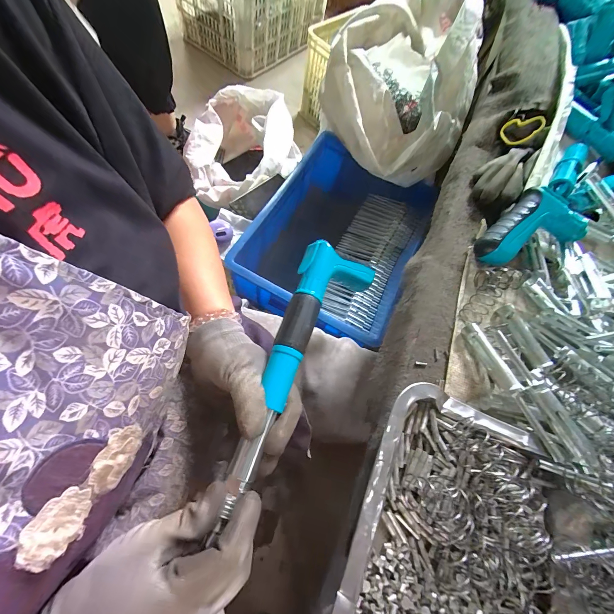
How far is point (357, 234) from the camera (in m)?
0.52
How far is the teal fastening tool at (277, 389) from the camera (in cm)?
30.0
